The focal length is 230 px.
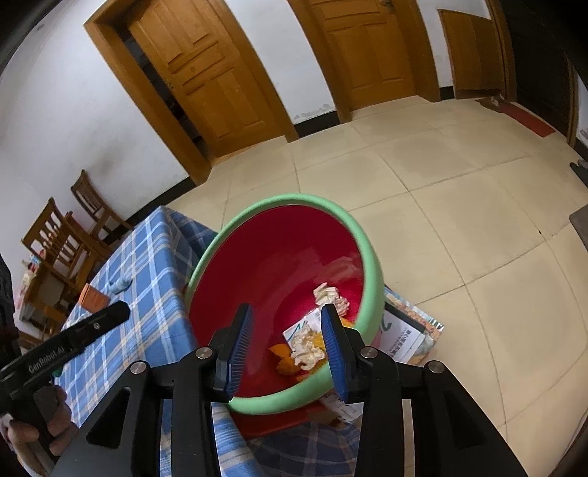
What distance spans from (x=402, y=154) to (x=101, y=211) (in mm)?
2797

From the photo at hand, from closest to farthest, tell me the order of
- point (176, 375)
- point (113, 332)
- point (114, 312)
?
point (176, 375), point (114, 312), point (113, 332)

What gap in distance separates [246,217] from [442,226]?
780 millimetres

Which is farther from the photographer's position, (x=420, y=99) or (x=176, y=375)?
(x=420, y=99)

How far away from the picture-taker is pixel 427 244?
71.5 centimetres

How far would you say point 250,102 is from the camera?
5.186ft

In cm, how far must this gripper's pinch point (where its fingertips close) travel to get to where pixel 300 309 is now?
31.6

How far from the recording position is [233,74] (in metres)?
1.369

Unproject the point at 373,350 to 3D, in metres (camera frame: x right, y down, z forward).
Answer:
(0.032, 0.038, 0.077)

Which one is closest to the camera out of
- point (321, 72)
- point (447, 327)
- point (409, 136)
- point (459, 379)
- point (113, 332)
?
point (113, 332)

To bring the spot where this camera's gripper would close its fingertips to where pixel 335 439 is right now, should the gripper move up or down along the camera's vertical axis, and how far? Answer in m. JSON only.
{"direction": "down", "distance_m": 0.243}

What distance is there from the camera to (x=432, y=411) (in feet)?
0.148

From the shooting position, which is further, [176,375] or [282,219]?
[282,219]

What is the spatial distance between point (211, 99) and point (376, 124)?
4.549 feet

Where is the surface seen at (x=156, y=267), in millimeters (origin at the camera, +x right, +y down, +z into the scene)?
(-191, 24, 287)

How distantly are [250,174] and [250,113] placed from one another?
25.03 inches

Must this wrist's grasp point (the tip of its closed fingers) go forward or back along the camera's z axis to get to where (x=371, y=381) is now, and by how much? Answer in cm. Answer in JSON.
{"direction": "back", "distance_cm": 6.8}

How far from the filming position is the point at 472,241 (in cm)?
63.5

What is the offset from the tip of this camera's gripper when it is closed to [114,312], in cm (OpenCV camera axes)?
(-14.2, 1.4, 0.8)

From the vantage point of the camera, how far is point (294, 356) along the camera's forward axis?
1.226 feet

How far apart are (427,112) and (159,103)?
2151 mm

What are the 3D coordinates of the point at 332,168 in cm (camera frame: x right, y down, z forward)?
(24.7, -46.9, 122.2)

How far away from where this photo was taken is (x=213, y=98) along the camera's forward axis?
1.573m

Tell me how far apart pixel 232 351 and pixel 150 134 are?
6.621 feet

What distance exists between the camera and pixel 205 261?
0.996 ft

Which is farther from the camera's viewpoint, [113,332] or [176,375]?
[113,332]

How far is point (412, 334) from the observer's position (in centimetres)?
33.5
